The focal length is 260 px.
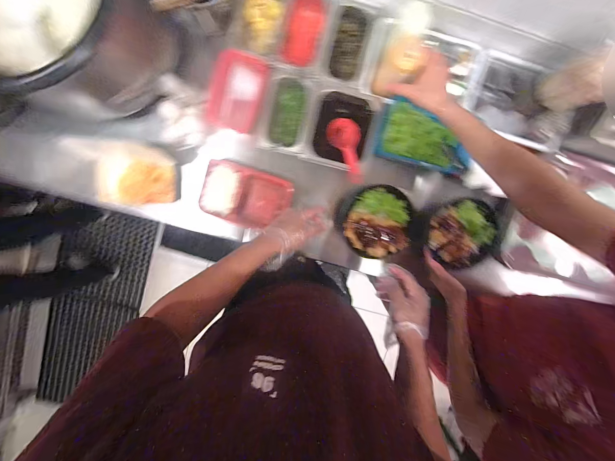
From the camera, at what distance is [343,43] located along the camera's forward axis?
603mm

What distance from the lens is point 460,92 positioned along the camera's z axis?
62.9 cm

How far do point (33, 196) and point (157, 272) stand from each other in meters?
0.687

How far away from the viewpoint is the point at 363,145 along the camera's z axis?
61.9 cm

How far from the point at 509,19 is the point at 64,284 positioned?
2202 mm

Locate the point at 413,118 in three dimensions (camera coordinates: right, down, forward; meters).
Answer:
(0.237, -0.249, 0.576)

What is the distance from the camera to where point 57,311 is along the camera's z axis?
1565mm

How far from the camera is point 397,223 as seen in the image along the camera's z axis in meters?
0.632

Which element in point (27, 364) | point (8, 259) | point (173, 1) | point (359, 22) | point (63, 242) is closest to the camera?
point (173, 1)

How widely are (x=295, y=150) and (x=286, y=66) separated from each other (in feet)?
0.602

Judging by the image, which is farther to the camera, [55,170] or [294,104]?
[55,170]

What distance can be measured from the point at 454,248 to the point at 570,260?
361 millimetres

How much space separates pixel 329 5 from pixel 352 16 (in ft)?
0.202

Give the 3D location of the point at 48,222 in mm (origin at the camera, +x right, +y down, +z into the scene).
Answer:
(-1358, -42, 1356)

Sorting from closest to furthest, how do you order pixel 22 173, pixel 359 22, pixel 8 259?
pixel 359 22 < pixel 22 173 < pixel 8 259

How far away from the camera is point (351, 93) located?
1.958 ft

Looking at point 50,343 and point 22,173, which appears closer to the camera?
point 22,173

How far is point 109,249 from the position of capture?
5.024 ft

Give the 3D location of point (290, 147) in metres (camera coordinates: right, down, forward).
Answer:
(-0.040, -0.193, 0.605)

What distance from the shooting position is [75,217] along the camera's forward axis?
1.438 meters

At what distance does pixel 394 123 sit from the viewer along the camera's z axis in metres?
0.592

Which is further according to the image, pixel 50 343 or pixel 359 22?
pixel 50 343

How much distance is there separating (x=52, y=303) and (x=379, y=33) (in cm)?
211.4
